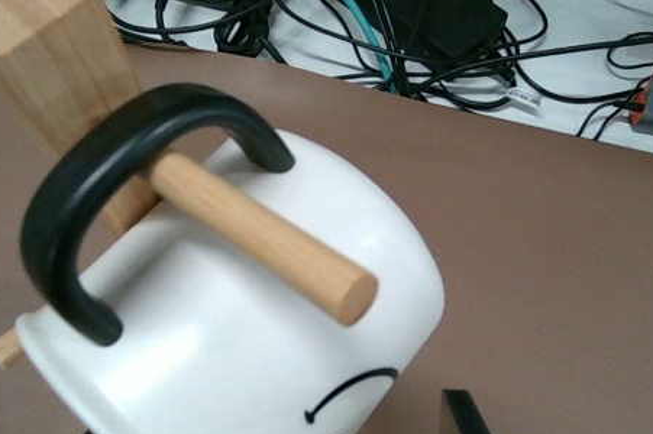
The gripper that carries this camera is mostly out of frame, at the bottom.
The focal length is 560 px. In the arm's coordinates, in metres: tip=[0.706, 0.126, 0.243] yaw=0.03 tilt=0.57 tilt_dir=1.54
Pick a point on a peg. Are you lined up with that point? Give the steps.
Peg: at (270, 242)
Where the gripper would land: (295, 426)
Error right in the picture ≈ -0.002 m
Error up in the picture ≈ 0.019 m
Picture right, in the arm's axes = (cos(yaw), sin(yaw)) = (cos(0.03), sin(0.03)) = (1.000, 0.030)
Picture up, in the arm's axes = (-sin(yaw), cos(yaw)) = (-0.030, 1.000)
Move = error right · picture right + error up · picture up = -0.002 · (1.000, 0.030) + 0.019 · (-0.030, 1.000) = (-0.003, 0.019) m
New position = tip + move = (0.706, 0.126) + (-0.003, 0.019) = (0.703, 0.145) m
Distance to move = √((-0.003)² + 0.019²) = 0.019 m
Lined up (within 0.02 m)? 0.019 < 0.02, so yes
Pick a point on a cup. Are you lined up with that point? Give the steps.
Cup: at (226, 398)
Where the gripper would land: (295, 426)
Error right in the picture ≈ -0.014 m
Error up in the picture ≈ 0.000 m
Picture right, in the arm's axes = (cos(yaw), sin(yaw)) = (cos(0.03), sin(0.03)) = (1.000, 0.030)
Picture up, in the arm's axes = (-sin(yaw), cos(yaw)) = (-0.030, 1.000)
Move = error right · picture right + error up · picture up = -0.014 · (1.000, 0.030) + 0.000 · (-0.030, 1.000) = (-0.014, 0.000) m
New position = tip + move = (0.706, 0.126) + (-0.014, 0.000) = (0.692, 0.126) m
Distance to move = √((-0.014)² + 0.000²) = 0.014 m
Lined up (within 0.02 m)? 0.014 < 0.02, so yes
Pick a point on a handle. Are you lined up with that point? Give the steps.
Handle: at (55, 223)
Where the gripper would land: (295, 426)
Error right in the picture ≈ -0.044 m
Error up in the picture ≈ 0.027 m
Picture right, in the arm's axes = (cos(yaw), sin(yaw)) = (cos(0.03), sin(0.03)) = (1.000, 0.030)
Picture up, in the arm's axes = (-sin(yaw), cos(yaw)) = (-0.030, 1.000)
Move = error right · picture right + error up · picture up = -0.044 · (1.000, 0.030) + 0.027 · (-0.030, 1.000) = (-0.045, 0.026) m
New position = tip + move = (0.706, 0.126) + (-0.045, 0.026) = (0.661, 0.152) m
Distance to move = √((-0.045)² + 0.026²) = 0.052 m
Lined up (within 0.02 m)? 0.052 ≥ 0.02, so no
